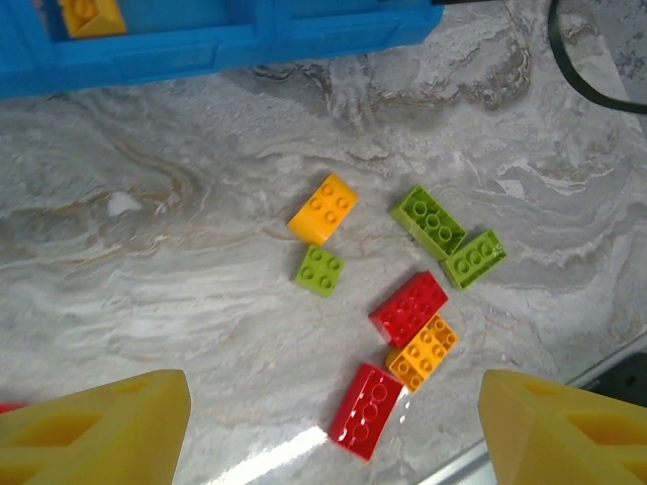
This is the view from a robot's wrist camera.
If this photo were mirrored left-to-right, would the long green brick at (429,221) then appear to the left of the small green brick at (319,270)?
Yes.
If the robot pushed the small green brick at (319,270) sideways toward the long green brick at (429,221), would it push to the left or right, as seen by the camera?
Right.
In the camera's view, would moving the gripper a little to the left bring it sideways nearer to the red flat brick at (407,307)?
No.
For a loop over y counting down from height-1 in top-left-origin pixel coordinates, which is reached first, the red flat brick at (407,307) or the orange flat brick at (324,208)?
The red flat brick.
